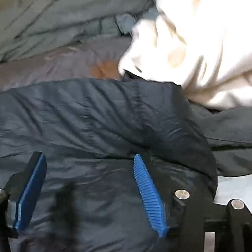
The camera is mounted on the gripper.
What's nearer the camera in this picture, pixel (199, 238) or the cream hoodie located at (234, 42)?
pixel (199, 238)
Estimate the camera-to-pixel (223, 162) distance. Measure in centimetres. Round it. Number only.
19
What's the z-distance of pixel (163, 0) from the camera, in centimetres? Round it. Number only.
22
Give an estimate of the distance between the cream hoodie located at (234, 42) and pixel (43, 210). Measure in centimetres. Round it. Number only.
21
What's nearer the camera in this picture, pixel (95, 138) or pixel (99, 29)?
pixel (95, 138)
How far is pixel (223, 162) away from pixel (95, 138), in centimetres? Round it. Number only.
13
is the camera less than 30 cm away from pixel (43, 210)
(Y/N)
Y
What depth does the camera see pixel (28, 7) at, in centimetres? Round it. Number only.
58
